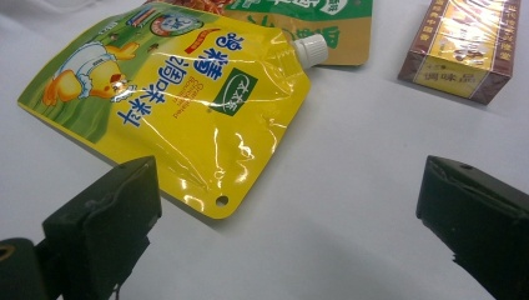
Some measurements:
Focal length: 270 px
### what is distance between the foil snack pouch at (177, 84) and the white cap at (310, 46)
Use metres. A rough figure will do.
Approximately 0.10 m

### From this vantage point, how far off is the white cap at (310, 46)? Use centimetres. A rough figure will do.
Approximately 19 cm

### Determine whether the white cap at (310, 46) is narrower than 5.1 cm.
Yes

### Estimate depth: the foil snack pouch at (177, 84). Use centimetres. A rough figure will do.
Approximately 18 cm

